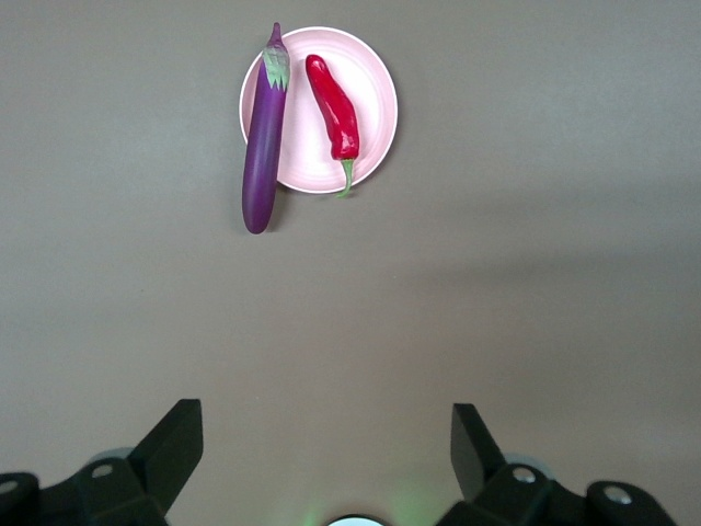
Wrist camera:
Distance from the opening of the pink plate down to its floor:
2.2cm
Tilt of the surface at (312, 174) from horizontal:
22°
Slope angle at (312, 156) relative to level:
2°
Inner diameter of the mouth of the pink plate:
18.5cm
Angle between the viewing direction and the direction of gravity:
13°
